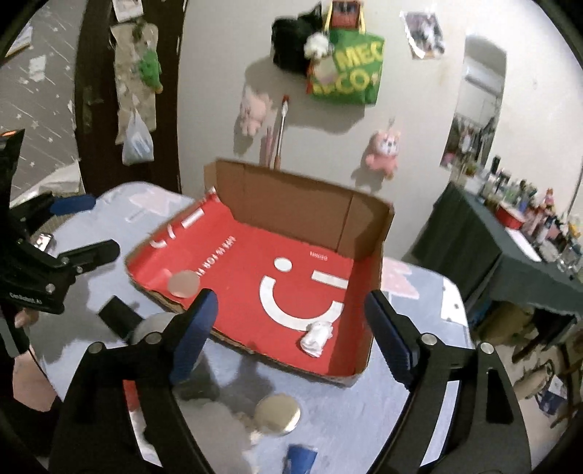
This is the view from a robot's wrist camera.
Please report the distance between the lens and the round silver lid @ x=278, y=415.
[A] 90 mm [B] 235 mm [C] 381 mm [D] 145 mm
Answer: [D]
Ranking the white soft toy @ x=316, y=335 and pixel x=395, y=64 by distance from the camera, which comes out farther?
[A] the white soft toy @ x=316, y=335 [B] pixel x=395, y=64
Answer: [B]
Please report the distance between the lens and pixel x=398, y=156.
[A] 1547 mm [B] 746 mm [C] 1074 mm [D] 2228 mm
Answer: [C]
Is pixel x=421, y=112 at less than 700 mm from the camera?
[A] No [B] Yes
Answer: [A]
